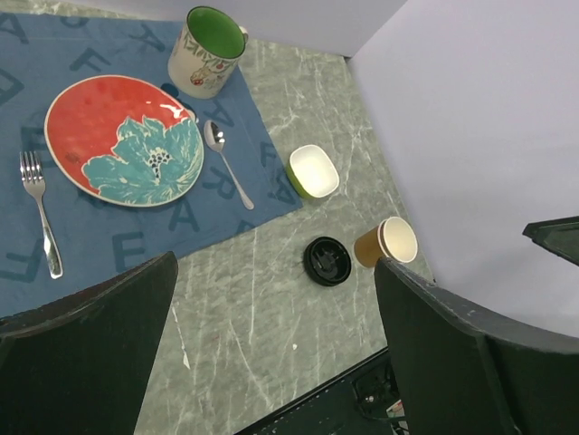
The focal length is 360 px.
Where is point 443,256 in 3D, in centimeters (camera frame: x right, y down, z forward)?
(38.0, 8.8, 86.3)

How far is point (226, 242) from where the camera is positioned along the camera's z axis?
577 mm

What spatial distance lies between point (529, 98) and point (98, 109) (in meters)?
0.763

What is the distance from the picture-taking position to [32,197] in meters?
0.445

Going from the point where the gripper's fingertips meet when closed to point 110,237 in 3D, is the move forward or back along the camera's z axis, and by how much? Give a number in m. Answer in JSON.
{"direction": "forward", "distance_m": 0.330}

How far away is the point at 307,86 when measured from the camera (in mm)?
824

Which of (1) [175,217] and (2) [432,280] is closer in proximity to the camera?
(1) [175,217]

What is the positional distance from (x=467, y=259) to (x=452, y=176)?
0.196m

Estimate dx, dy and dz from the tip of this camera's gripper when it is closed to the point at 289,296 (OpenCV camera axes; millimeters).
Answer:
(7, 114, 457)

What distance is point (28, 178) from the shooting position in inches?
17.67

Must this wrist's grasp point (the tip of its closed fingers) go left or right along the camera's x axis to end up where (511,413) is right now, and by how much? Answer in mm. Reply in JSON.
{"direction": "right", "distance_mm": 45}

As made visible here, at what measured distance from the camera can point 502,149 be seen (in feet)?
2.371

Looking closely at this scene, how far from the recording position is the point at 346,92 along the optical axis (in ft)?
2.964

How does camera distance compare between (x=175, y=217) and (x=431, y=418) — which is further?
(x=175, y=217)

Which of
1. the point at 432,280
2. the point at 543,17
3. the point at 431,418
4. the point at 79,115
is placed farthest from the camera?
the point at 432,280

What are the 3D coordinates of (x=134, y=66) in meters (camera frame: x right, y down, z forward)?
(-0.257, -0.256, 0.587)

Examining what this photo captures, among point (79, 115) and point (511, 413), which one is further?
point (79, 115)

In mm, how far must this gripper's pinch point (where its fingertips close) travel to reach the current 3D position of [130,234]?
408

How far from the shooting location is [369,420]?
60.6 cm

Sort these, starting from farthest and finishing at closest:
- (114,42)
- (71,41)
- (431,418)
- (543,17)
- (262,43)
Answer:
(262,43) → (543,17) → (114,42) → (71,41) → (431,418)

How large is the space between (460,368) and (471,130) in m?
0.808

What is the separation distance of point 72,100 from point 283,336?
47.3 cm

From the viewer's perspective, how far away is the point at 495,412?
64 mm

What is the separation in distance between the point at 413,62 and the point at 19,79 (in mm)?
780

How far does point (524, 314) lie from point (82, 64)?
948 millimetres

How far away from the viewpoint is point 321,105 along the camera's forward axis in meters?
0.829

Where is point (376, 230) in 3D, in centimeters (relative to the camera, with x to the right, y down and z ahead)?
(16.3, 2.0, 65.3)
